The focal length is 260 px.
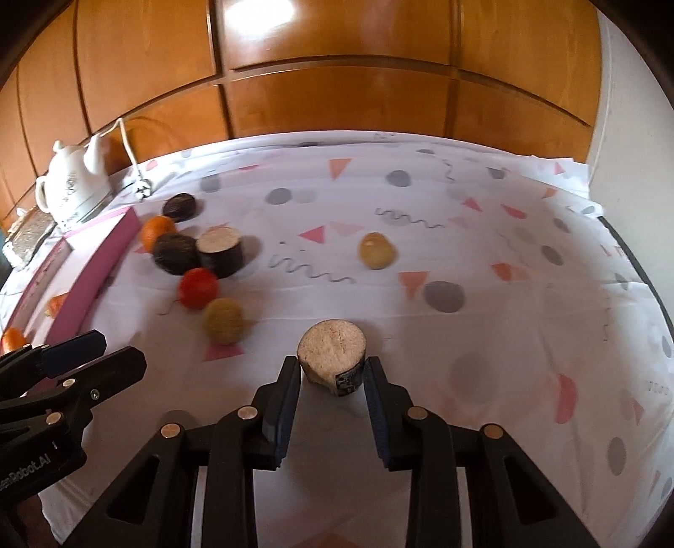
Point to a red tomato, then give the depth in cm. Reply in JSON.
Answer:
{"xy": [198, 289], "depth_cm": 15.9}

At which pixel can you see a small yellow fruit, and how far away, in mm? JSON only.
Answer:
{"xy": [377, 251], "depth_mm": 181}

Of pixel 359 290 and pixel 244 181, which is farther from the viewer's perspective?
pixel 244 181

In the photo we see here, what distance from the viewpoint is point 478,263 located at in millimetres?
191

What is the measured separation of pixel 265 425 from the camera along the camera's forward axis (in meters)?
0.07

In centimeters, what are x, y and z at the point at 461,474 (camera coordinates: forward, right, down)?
(9.1, 6.2, 8.6)

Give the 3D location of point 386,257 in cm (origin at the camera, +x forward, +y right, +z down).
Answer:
(18.3, 4.0, -2.6)

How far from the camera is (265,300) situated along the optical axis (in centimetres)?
17.3

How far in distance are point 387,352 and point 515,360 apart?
87 mm

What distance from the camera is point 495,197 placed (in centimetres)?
26.4

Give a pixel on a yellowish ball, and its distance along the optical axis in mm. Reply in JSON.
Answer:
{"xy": [223, 321], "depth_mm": 141}

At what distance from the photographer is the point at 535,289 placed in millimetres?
169

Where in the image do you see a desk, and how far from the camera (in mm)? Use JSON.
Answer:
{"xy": [485, 236], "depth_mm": 217}

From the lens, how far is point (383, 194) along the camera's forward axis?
0.27 meters

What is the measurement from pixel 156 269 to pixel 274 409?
0.19 m

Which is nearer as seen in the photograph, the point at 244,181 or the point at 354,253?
the point at 354,253

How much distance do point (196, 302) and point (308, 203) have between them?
0.16 meters

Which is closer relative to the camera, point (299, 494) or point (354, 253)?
point (299, 494)

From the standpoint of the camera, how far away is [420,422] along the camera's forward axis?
72 millimetres

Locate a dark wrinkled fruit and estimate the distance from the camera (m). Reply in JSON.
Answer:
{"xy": [175, 253], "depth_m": 0.176}

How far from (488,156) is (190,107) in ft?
1.78

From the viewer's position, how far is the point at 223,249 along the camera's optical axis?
177mm
